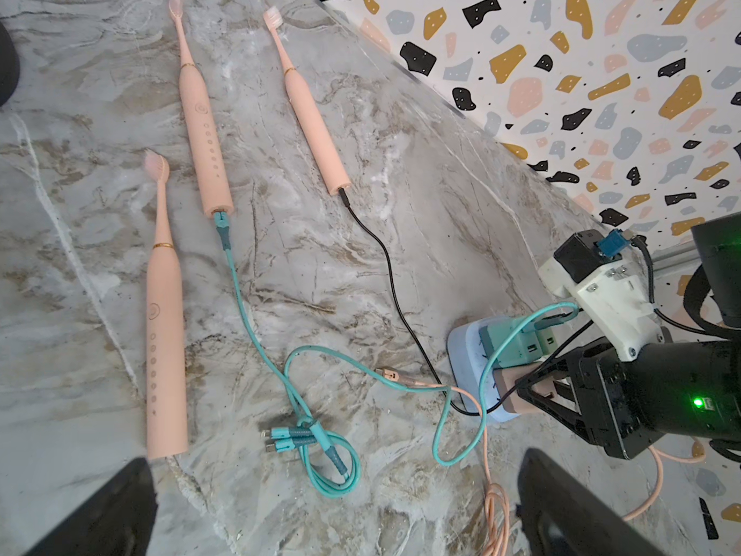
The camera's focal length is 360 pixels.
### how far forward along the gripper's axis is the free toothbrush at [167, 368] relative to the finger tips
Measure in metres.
0.124 m

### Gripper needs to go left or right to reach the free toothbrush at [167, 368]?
left

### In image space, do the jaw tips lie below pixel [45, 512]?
no

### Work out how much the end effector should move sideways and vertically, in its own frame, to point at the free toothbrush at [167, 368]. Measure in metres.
left: 0.108 m / down: 0.075 m

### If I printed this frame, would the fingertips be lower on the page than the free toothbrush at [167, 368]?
yes

